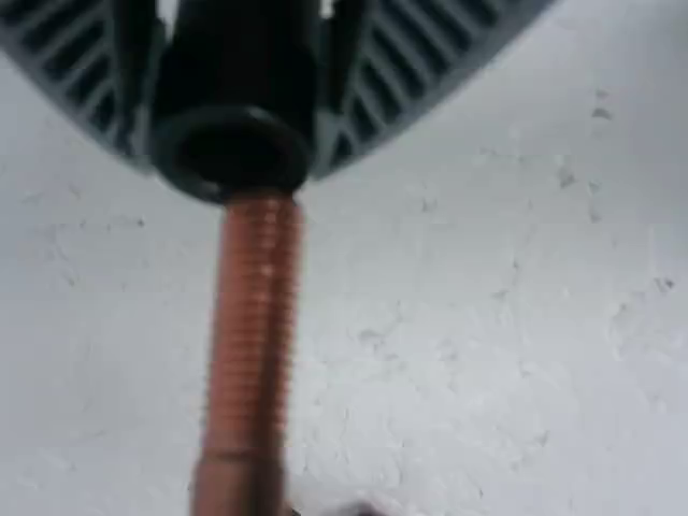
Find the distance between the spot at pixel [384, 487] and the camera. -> Close to 20.0 centimeters.
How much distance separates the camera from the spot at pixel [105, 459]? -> Depth: 20.8 centimeters.
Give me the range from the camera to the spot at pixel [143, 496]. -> That's 20.2 centimeters.
